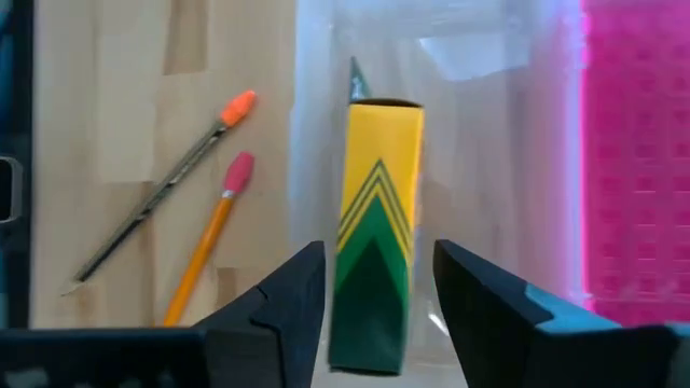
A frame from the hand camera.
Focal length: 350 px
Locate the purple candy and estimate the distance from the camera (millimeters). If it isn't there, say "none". none
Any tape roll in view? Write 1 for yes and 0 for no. 0
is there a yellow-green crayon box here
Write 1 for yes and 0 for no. 1
